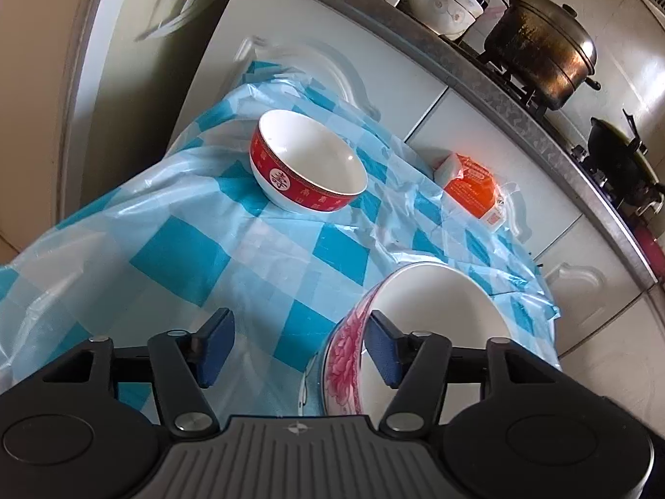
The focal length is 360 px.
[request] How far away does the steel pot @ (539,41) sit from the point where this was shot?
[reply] Roughly 22.9in from the viewpoint.
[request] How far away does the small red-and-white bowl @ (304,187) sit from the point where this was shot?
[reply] Roughly 11.2in from the viewpoint.
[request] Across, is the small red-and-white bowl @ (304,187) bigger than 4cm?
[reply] yes
